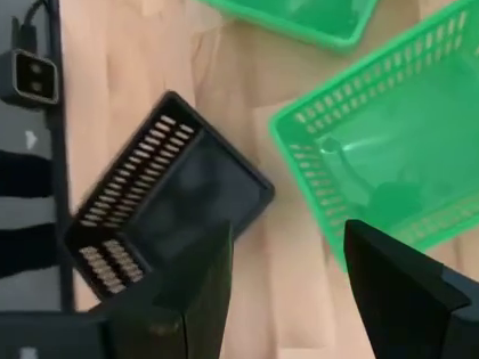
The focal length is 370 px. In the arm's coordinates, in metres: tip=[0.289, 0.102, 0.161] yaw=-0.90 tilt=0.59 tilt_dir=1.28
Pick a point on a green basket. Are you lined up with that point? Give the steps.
Green basket: at (460, 123)
Where the gripper would land: (358, 221)
Error right in the picture ≈ 0.069 m
Error up in the picture ≈ 0.068 m
Picture right, in the arm's axes = (cos(yaw), sin(yaw)) = (cos(-0.90), sin(-0.90)) = (0.622, -0.783)
Picture up, in the arm's axes = (-sin(yaw), cos(yaw)) = (0.783, 0.622)
Move = error right × picture right + error up × picture up = 0.069 × (0.622, -0.783) + 0.068 × (0.783, 0.622) = (0.096, -0.012) m
Target = tip + move = (0.289, 0.102) + (0.096, -0.012) = (0.385, 0.090) m
Distance to move = √(0.096² + (-0.012)²) = 0.097 m
Lined up (within 0.02 m)? 0.097 ≥ 0.02, so no
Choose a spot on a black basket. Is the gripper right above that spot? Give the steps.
Black basket: at (181, 185)
Where the gripper would land: (358, 221)
Error right in the picture ≈ -0.147 m
Error up in the picture ≈ 0.030 m
Picture right, in the arm's axes = (cos(yaw), sin(yaw)) = (cos(-0.90), sin(-0.90)) = (0.622, -0.783)
Picture up, in the arm's axes = (-sin(yaw), cos(yaw)) = (0.783, 0.622)
Move = error right × picture right + error up × picture up = -0.147 × (0.622, -0.783) + 0.030 × (0.783, 0.622) = (-0.068, 0.134) m
Target = tip + move = (0.289, 0.102) + (-0.068, 0.134) = (0.221, 0.236) m
Distance to move = √((-0.068)² + 0.134²) = 0.150 m
Lined up (within 0.02 m)? 0.150 ≥ 0.02, so no
